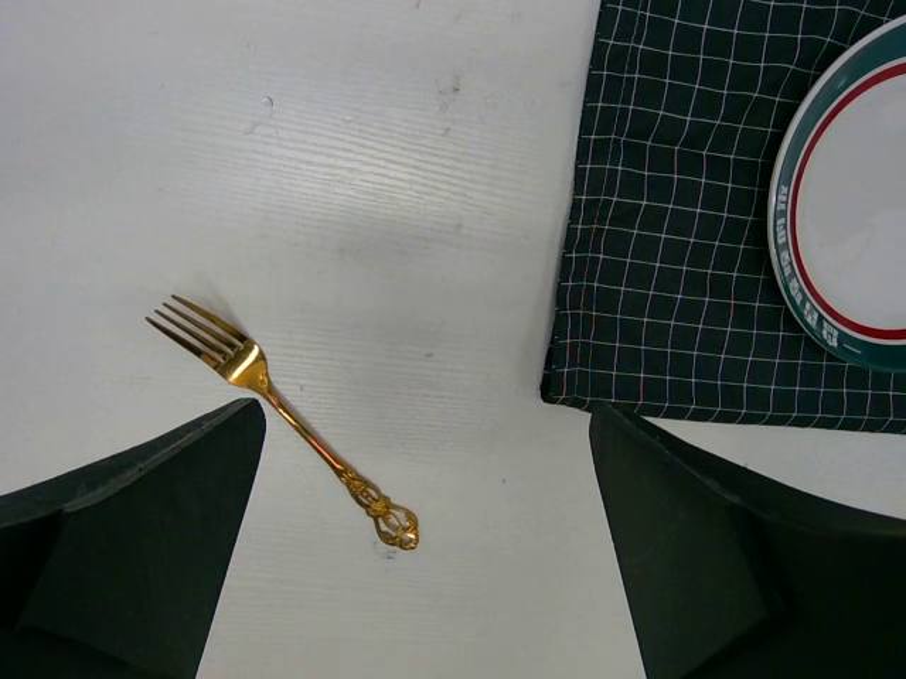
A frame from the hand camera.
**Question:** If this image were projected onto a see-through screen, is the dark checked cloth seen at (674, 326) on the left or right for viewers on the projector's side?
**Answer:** right

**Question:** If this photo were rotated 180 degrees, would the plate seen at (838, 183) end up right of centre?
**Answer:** no

